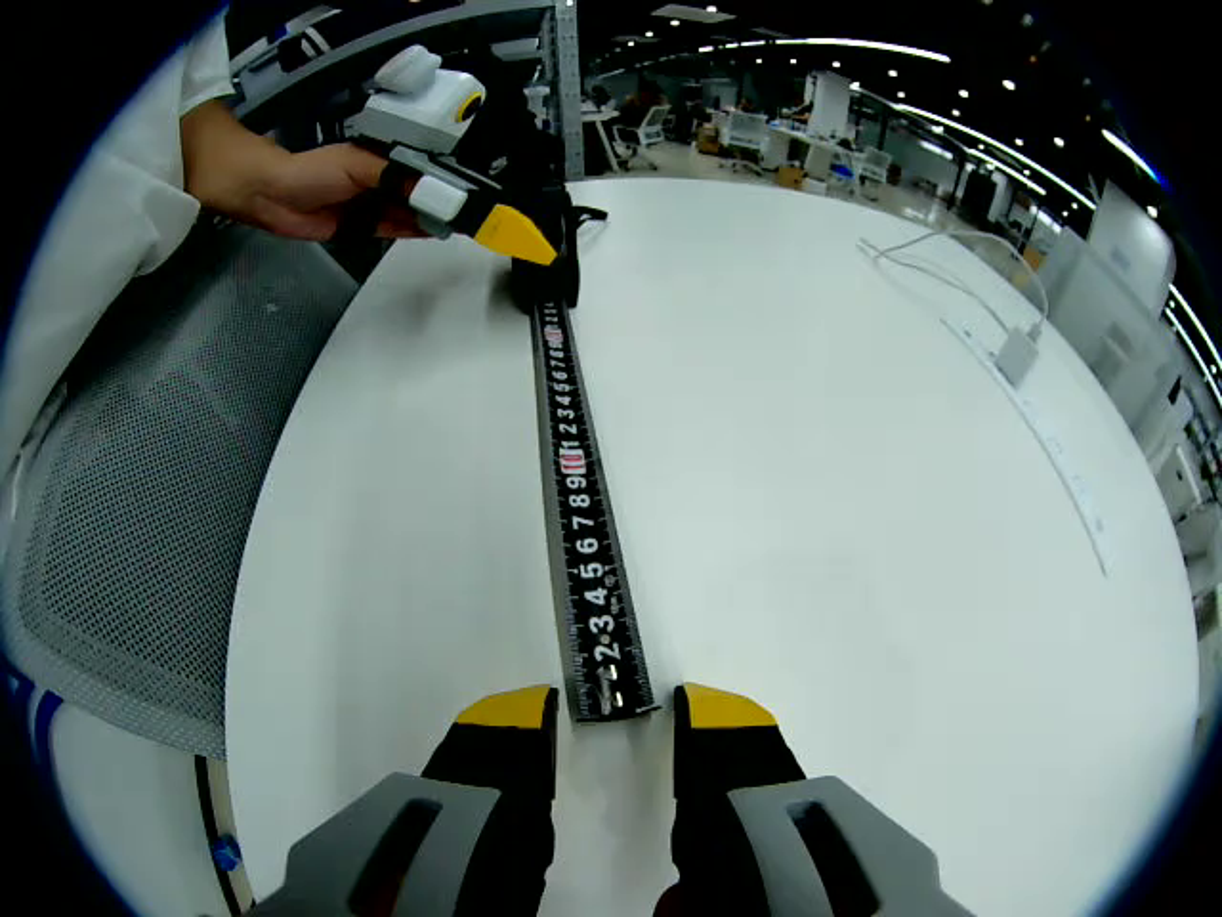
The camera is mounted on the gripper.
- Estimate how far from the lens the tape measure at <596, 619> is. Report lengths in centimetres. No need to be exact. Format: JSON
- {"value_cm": 13}
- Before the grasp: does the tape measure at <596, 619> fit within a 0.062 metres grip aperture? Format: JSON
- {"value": true}
